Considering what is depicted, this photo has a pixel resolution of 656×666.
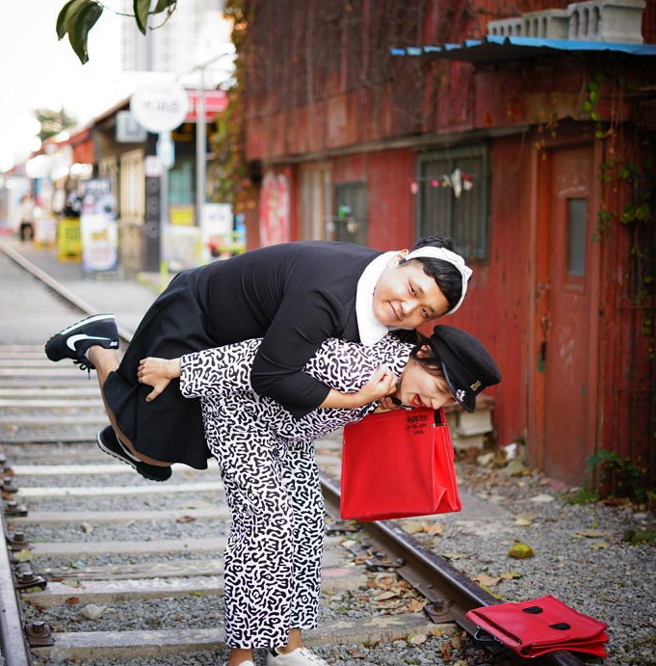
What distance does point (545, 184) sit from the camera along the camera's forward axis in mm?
7941

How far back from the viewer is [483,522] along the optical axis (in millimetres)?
6820

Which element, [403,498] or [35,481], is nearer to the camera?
[403,498]

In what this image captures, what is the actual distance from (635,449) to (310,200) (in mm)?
7381

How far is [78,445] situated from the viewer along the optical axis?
8.69 metres

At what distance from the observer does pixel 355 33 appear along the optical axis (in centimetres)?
1115

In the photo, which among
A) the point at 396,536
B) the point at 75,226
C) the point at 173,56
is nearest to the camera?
the point at 396,536

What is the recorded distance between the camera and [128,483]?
24.8 ft

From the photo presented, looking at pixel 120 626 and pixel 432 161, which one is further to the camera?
pixel 432 161

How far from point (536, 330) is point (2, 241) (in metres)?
42.0

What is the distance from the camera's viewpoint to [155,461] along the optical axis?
403cm

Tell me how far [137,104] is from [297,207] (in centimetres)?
495

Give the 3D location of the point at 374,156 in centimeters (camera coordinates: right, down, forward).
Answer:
(48, -182, 1133)

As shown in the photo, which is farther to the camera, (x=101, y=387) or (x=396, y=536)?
(x=396, y=536)

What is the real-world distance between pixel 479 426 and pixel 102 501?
308 centimetres

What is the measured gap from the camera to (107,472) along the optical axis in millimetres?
7793

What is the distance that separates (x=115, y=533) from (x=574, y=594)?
2623 millimetres

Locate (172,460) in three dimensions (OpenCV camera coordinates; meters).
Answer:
(-0.57, 0.46, 4.01)

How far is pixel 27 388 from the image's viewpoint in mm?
10966

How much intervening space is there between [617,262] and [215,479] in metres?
3.12

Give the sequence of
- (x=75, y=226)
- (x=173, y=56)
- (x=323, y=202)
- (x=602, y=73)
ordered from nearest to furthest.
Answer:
(x=602, y=73) < (x=323, y=202) < (x=75, y=226) < (x=173, y=56)

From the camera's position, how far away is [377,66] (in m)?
10.6

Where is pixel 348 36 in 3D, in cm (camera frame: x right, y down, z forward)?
(21, -308, 1137)
